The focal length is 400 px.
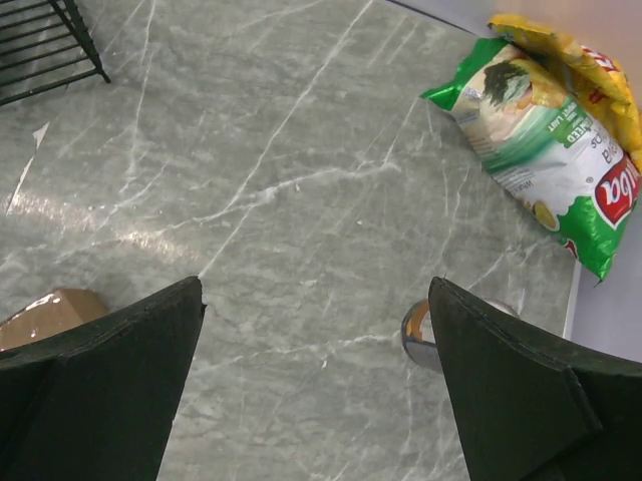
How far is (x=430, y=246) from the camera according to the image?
0.44 m

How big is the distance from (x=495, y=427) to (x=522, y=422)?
0.049 ft

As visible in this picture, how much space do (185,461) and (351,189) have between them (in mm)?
316

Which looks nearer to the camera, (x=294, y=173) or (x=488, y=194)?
(x=294, y=173)

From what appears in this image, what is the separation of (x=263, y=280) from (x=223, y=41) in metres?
0.27

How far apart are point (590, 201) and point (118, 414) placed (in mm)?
408

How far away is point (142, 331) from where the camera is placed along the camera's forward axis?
0.10m

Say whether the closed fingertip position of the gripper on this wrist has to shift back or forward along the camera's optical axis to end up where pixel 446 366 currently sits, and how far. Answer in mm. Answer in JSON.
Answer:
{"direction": "back", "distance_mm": 19}

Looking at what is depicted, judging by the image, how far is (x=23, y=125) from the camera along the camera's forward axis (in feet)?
1.27

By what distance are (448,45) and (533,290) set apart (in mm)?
313

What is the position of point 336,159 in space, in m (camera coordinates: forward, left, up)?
(0.437, -0.009, 0.087)

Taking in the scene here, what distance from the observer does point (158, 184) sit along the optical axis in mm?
401

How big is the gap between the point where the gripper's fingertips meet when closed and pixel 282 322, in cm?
26.5

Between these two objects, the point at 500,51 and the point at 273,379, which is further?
the point at 500,51

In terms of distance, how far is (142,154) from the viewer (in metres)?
0.40

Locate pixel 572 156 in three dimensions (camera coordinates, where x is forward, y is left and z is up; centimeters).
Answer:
(36.4, -22.7, 7.6)

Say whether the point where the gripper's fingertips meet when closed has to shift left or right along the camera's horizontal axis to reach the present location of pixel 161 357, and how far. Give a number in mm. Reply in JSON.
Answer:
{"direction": "left", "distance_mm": 43}

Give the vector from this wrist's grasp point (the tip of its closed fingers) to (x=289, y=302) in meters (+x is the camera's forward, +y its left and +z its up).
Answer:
(0.257, 0.035, -0.047)

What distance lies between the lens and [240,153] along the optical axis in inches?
16.55

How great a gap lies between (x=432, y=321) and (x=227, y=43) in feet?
1.34

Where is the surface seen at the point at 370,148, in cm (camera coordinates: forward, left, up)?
(44.6, -4.8, 10.1)

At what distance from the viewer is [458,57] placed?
48.4 cm

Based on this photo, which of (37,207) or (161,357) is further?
(37,207)

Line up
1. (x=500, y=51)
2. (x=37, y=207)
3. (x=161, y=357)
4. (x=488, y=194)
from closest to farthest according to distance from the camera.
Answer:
(x=161, y=357), (x=37, y=207), (x=500, y=51), (x=488, y=194)

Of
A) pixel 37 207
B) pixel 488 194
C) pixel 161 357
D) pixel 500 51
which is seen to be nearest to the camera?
pixel 161 357

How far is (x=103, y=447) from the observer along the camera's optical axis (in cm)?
8.5

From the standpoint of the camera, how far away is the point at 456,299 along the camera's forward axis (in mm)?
121
